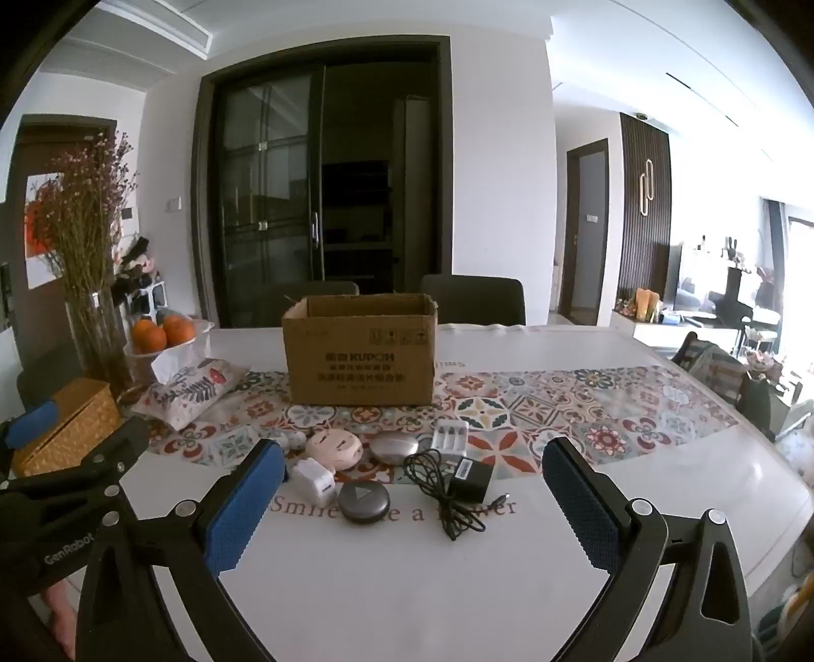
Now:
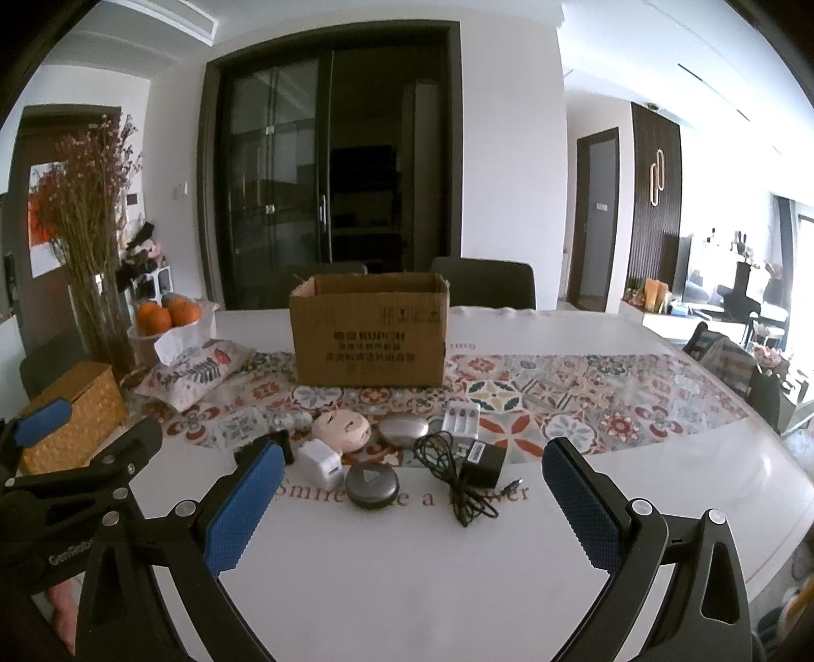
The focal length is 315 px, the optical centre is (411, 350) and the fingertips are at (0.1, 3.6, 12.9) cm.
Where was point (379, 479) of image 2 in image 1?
[370, 496]
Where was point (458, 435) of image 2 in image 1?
[446, 452]
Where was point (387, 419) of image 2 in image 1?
[378, 438]
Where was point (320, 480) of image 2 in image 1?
[314, 497]
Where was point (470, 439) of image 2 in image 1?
[458, 456]
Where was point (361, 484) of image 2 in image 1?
[354, 501]
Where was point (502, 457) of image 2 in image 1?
[489, 473]
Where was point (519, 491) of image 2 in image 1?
[506, 505]
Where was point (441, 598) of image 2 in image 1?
[430, 606]
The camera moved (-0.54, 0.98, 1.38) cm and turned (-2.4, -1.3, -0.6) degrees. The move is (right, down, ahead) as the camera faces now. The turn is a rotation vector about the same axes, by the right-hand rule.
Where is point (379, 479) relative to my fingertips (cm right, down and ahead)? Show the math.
Same point in image 1: (370, 496)
Lens distortion: small
Without the rotation = (370, 496) rotated by (2.4, 1.3, 0.6) degrees = (377, 480)
Shift in x = 377 − 379 = -2 px, too small to triangulate
Estimated depth ≈ 28.6 cm
Right of the camera ≈ -3.2 cm
Down from the camera ≈ 12.5 cm
Offset = (right, down, depth) − fingertips = (-3.2, 12.5, 28.6) − (0.1, 3.6, 12.9) = (-3.3, 8.9, 15.7) cm
Between the fingers? no
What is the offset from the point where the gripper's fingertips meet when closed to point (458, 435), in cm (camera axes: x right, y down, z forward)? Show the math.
Same point in image 1: (446, 452)
Lens distortion: small
Without the rotation = (446, 452) rotated by (2.4, 1.3, 0.6) degrees = (452, 438)
Shift in x = 452 − 458 = -6 px, too small to triangulate
Estimated depth ≈ 36.2 cm
Right of the camera ≈ 5.5 cm
Down from the camera ≈ 10.0 cm
Offset = (right, down, depth) − fingertips = (5.5, 10.0, 36.2) − (0.1, 3.6, 12.9) = (5.4, 6.4, 23.3) cm
Between the fingers? no
